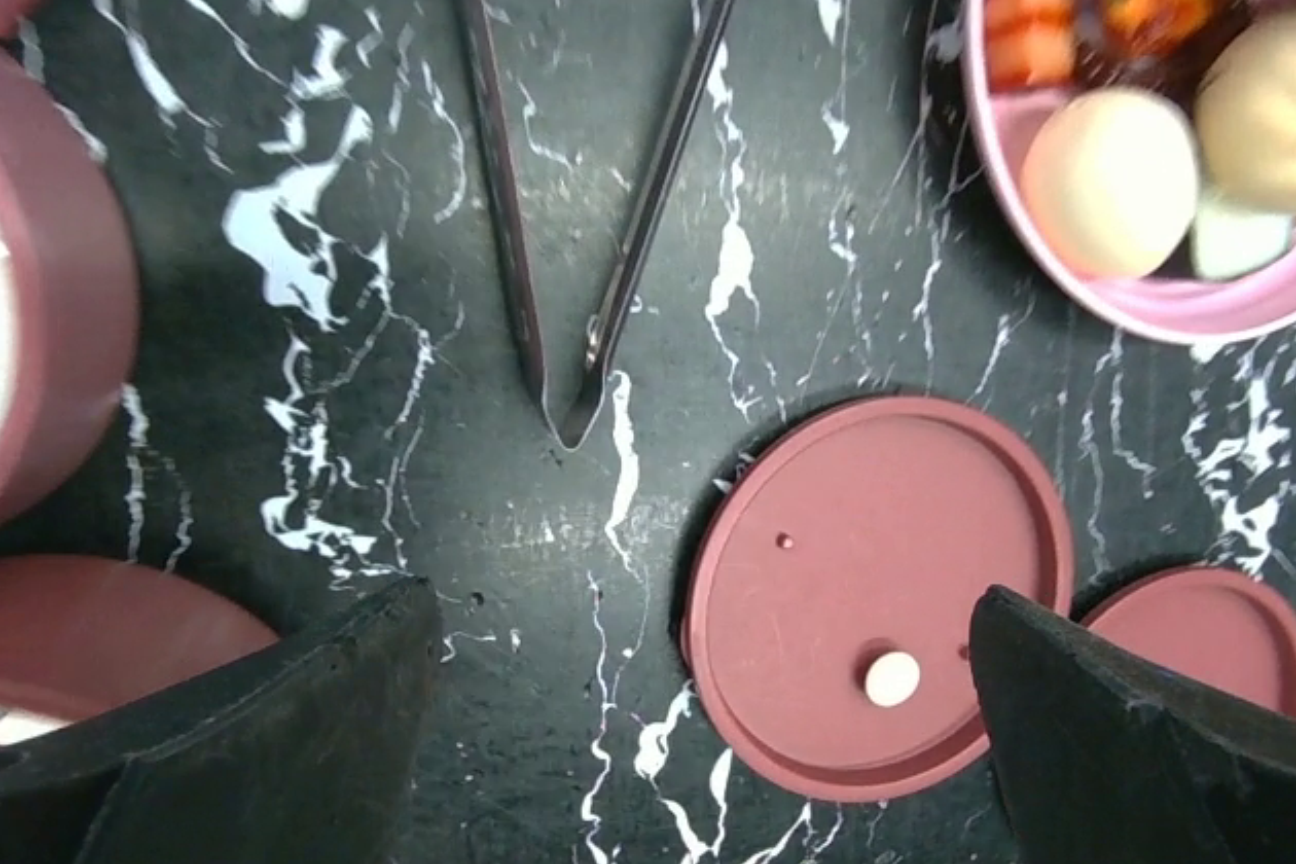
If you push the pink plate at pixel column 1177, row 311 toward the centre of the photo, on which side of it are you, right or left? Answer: right
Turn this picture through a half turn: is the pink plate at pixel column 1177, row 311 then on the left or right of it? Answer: left
